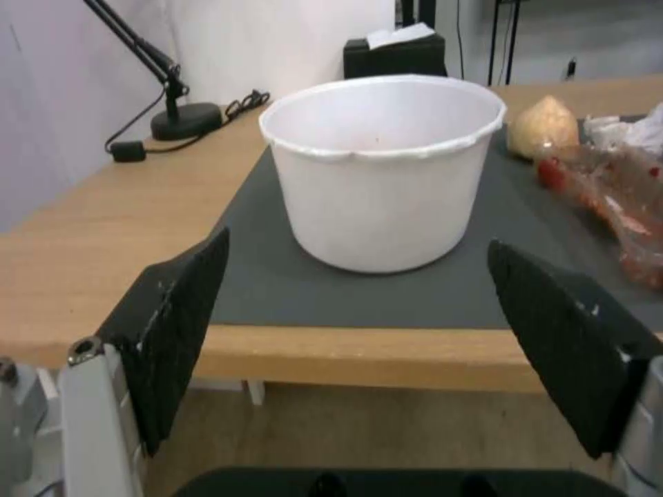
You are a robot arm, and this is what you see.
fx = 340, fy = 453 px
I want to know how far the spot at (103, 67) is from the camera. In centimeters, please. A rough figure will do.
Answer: about 84 cm
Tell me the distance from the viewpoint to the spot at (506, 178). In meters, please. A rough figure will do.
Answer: about 0.40 m
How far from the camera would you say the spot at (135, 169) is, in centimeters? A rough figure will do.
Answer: about 54 cm
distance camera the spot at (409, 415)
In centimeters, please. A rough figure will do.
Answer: about 108 cm
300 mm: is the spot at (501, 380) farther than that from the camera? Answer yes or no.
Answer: no
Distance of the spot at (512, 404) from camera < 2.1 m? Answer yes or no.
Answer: yes
